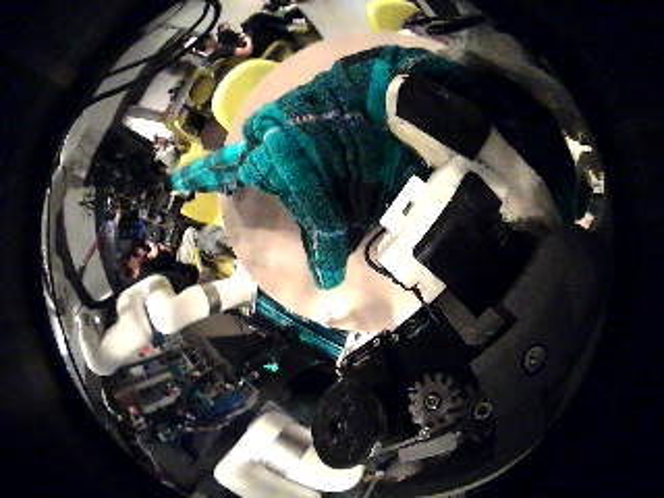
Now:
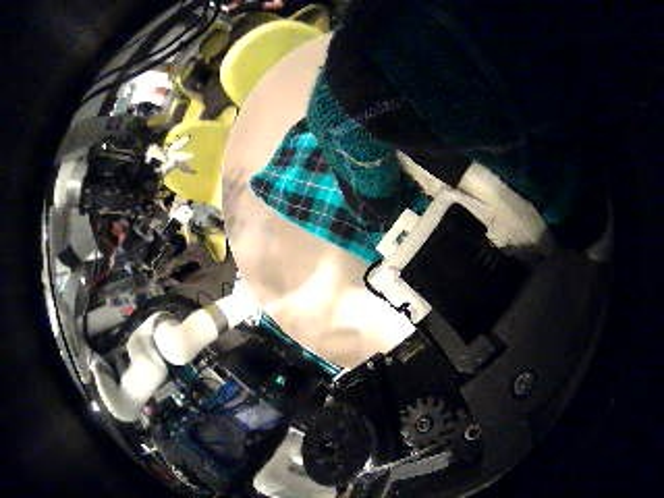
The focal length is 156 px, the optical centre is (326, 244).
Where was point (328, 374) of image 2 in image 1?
[328, 355]
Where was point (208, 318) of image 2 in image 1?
[202, 295]
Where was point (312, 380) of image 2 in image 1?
[312, 369]
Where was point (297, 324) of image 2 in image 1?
[281, 283]
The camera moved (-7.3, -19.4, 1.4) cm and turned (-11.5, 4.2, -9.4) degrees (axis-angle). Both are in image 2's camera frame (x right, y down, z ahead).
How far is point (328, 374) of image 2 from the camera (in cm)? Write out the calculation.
Same point in image 1: (328, 355)
Lens distortion: too large to triangulate
Estimated depth: about 43.2 cm
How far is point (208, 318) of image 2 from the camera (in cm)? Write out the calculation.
Same point in image 1: (202, 295)
Lens distortion: too large to triangulate
Estimated depth: about 32.8 cm
